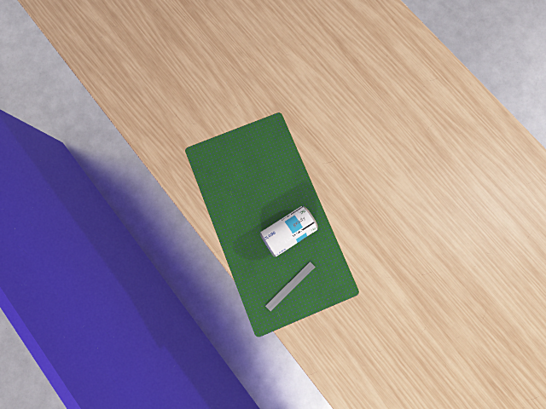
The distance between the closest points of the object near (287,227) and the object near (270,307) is 5.9 centimetres.
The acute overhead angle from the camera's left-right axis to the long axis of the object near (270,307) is 44 degrees.
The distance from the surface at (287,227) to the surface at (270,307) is 19.3 centimetres.
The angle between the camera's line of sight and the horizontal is 81 degrees.
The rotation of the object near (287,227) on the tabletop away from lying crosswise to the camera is 33 degrees.
